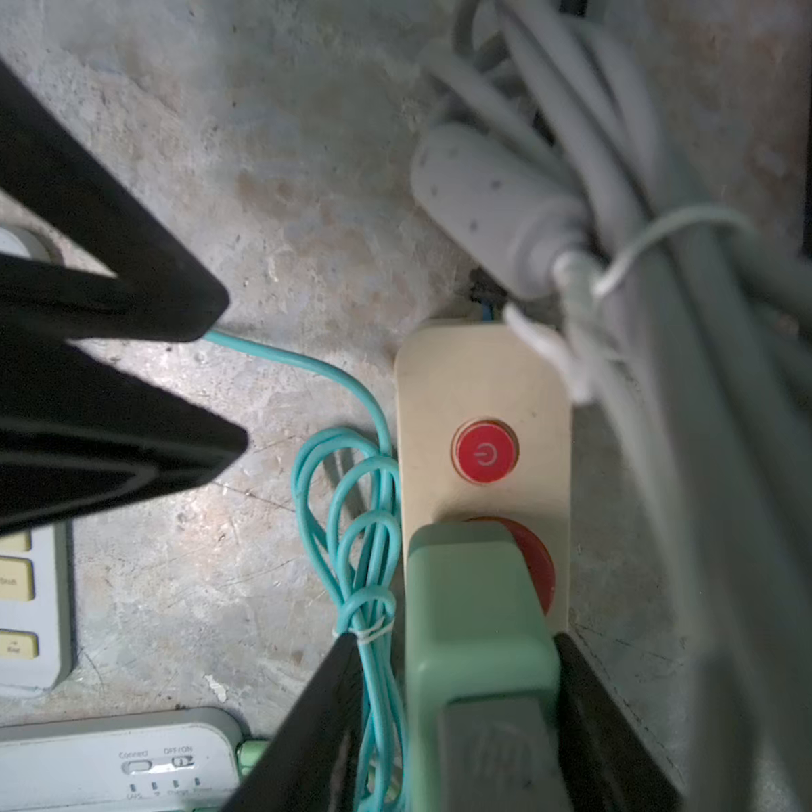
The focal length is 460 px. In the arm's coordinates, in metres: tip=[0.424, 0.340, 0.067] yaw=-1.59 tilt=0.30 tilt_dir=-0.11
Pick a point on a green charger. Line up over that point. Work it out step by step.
Green charger: pixel (474, 603)
Spot straight below the gripper: (443, 661)
Offset right in the picture ~ 0.005 m
Offset up in the picture ~ 0.017 m
Picture right, in the arm's axes = (cos(yaw), sin(yaw)) = (cos(-1.59), sin(-1.59)) = (-0.019, -1.000)
Picture up, in the arm's axes = (-sin(yaw), cos(yaw)) = (1.000, -0.019)
Move = offset right * picture right + offset up * picture up = 0.005 * (-0.019, -1.000) + 0.017 * (1.000, -0.019) = (0.017, -0.005) m
Goal = tip + move = (0.424, 0.340) + (0.017, -0.005) = (0.441, 0.335) m
Length of the move = sqrt(0.017**2 + (-0.005)**2) = 0.018 m
Lined up already (within 0.02 m)? 0.018 < 0.02, so yes
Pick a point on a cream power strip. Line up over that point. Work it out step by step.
Cream power strip: pixel (481, 380)
Spot straight below the gripper: (443, 661)
Offset right in the picture ~ 0.010 m
Offset up in the picture ~ 0.051 m
Picture right, in the arm's axes = (cos(yaw), sin(yaw)) = (cos(-1.59), sin(-1.59)) = (-0.019, -1.000)
Picture up, in the arm's axes = (-sin(yaw), cos(yaw)) = (1.000, -0.019)
Move = offset right * picture right + offset up * picture up = 0.010 * (-0.019, -1.000) + 0.051 * (1.000, -0.019) = (0.051, -0.011) m
Goal = tip + move = (0.424, 0.340) + (0.051, -0.011) = (0.475, 0.329) m
Length of the move = sqrt(0.051**2 + (-0.011)**2) = 0.052 m
Lined up already (within 0.02 m)? 0.052 >= 0.02, so no
